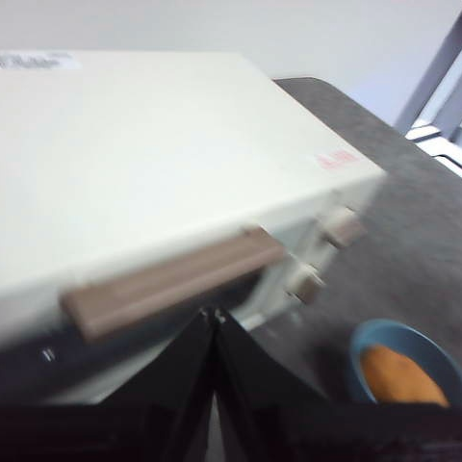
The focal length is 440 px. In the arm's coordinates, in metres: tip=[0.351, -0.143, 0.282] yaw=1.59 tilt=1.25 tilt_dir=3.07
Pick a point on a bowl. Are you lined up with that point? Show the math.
Bowl: pixel (413, 370)
Spot straight below the gripper: (173, 441)
Error right in the image ≈ 0.249 m
Error up in the image ≈ 0.162 m
Image right, in the arm's axes = (cos(yaw), sin(yaw)) = (cos(1.59), sin(1.59)) = (-0.019, 1.000)
Image up, in the arm's axes = (-sin(yaw), cos(yaw)) = (-1.000, -0.019)
Move = error right × image right + error up × image up = 0.249 × (-0.019, 1.000) + 0.162 × (-1.000, -0.019) = (-0.167, 0.246) m
New position = tip + move = (0.351, -0.143) + (-0.167, 0.246) = (0.184, 0.103) m
Distance to move = √((-0.167)² + 0.246²) = 0.297 m
Lined up (within 0.02 m)? 0.297 ≥ 0.02, so no
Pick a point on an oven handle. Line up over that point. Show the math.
Oven handle: pixel (172, 281)
Spot straight below the gripper: (173, 441)
Error right in the image ≈ -0.004 m
Error up in the image ≈ 0.090 m
Image right, in the arm's axes = (cos(yaw), sin(yaw)) = (cos(1.59), sin(1.59)) = (-0.019, 1.000)
Image up, in the arm's axes = (-sin(yaw), cos(yaw)) = (-1.000, -0.019)
Move = error right × image right + error up × image up = -0.004 × (-0.019, 1.000) + 0.090 × (-1.000, -0.019) = (-0.090, -0.006) m
New position = tip + move = (0.351, -0.143) + (-0.090, -0.006) = (0.261, -0.149) m
Distance to move = √((-0.090)² + (-0.006)²) = 0.090 m
Lined up to begin with (within 0.02 m)? 0.090 ≥ 0.02, so no
